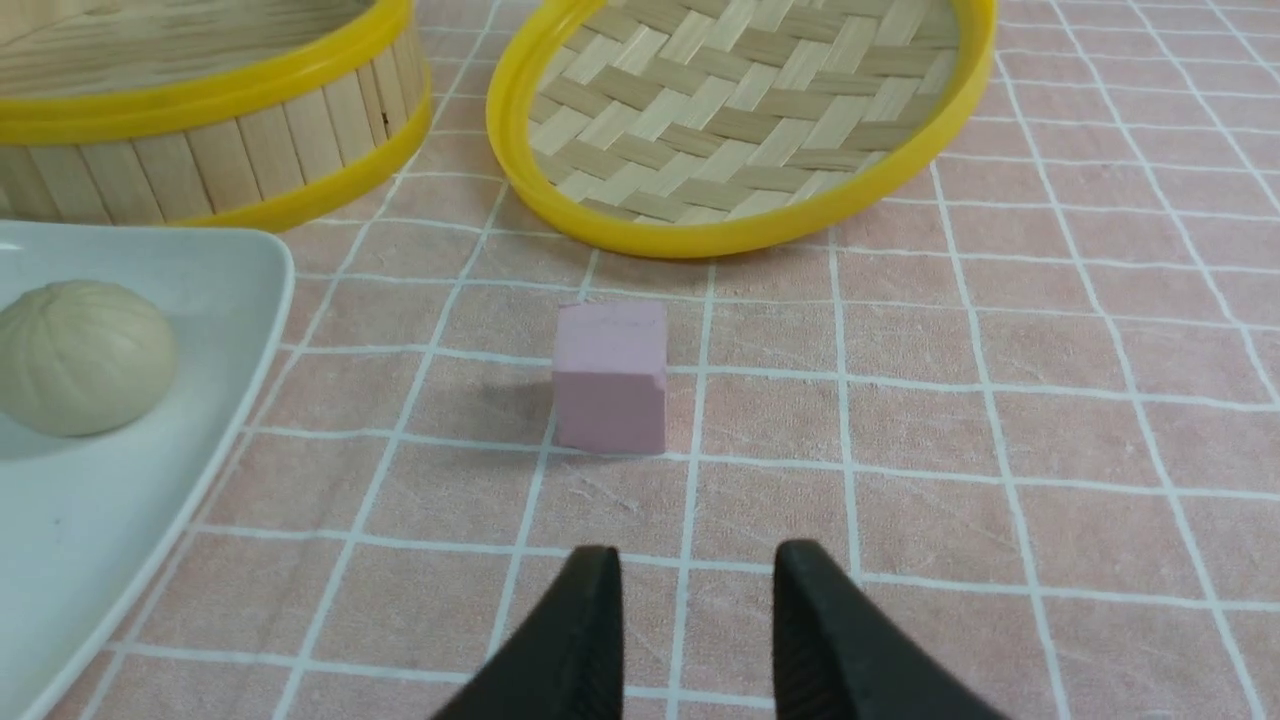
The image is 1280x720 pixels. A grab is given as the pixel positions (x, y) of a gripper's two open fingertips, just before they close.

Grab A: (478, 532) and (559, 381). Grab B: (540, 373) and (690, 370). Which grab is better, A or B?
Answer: B

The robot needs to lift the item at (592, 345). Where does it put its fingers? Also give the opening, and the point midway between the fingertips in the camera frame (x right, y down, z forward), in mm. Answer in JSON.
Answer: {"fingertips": [[528, 397], [699, 398]], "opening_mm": 56, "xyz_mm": [-15, 7, 296]}

